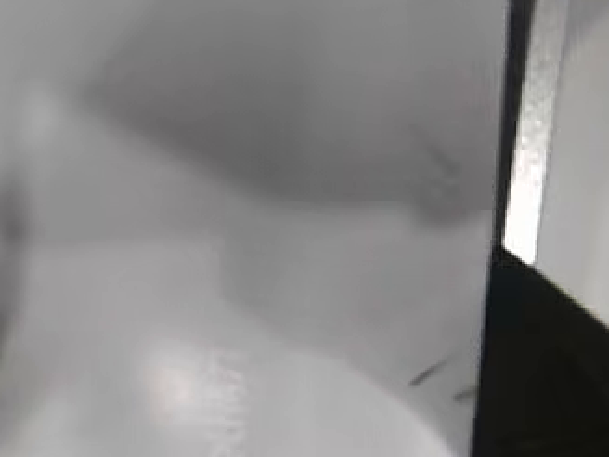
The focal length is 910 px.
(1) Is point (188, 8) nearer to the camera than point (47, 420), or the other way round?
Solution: point (188, 8)
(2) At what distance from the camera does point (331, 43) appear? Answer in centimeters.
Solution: 9.4 centimeters
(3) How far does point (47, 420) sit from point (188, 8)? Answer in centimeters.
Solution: 5.4 centimeters
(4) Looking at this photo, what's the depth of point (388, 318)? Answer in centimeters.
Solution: 10.8 centimeters
